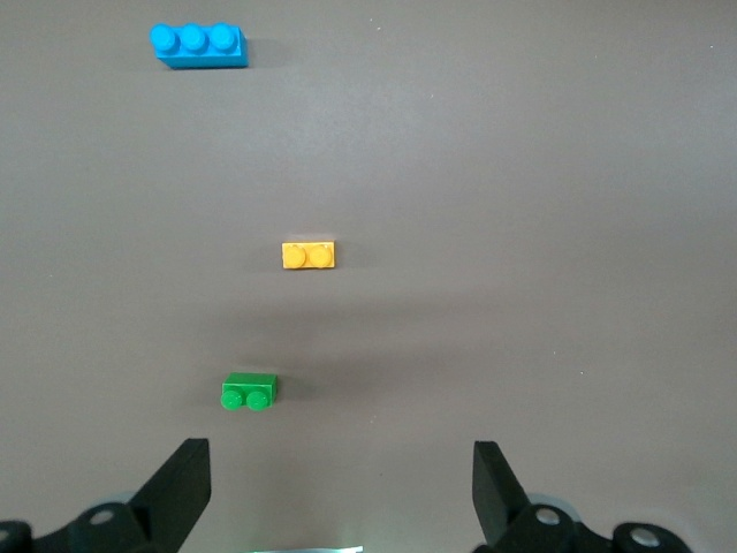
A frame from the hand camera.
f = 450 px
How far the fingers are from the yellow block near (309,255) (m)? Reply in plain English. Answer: 0.391 metres from the fingertips.
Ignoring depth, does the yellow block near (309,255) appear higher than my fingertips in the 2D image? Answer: Yes.
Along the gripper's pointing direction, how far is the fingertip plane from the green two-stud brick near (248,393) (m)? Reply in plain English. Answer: 0.398 metres more.
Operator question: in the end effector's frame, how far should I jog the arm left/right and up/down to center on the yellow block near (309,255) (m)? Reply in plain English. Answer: To line the gripper up with the yellow block near (309,255) in its own frame, it should move 0.066 metres to the left and 0.061 metres up.
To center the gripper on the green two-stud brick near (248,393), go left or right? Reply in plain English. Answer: Left, as far as I can tell.
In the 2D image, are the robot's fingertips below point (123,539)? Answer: No.
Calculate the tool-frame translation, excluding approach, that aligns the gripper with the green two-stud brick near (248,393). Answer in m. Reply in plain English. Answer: It's 0.149 metres to the left and 0.116 metres down.
